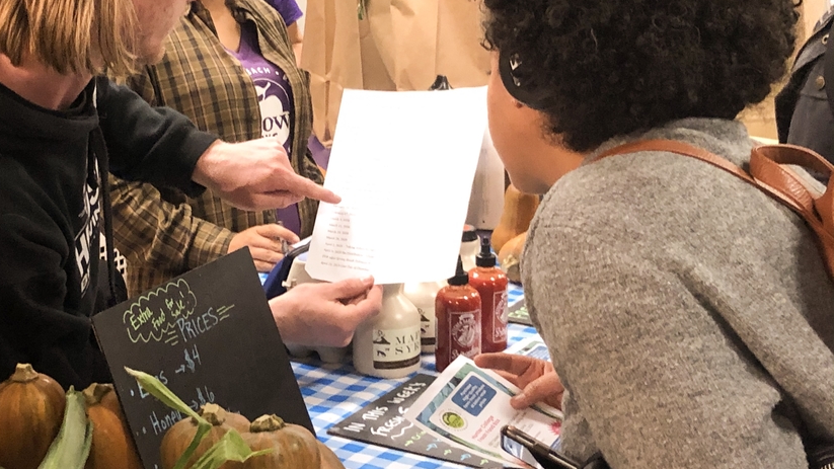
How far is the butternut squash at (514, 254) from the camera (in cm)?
182.8
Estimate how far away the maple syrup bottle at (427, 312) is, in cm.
158.6
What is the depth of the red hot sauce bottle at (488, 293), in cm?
154.9
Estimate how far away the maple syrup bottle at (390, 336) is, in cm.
149.6
